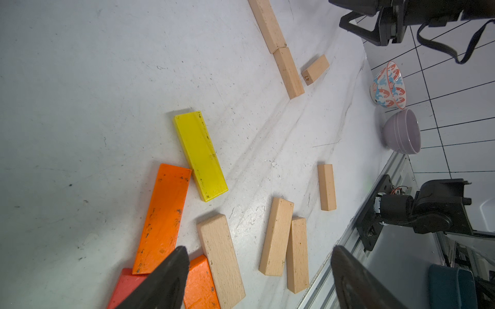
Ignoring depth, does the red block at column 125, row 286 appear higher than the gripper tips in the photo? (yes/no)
no

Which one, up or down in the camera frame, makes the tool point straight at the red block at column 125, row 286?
down

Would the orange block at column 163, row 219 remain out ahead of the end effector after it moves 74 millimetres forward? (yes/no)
no

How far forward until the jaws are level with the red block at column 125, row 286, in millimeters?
~17 millimetres

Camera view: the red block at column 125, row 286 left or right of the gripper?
left

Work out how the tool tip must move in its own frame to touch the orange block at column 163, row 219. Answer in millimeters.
84 millimetres to the left / 32 millimetres down / 54 millimetres forward

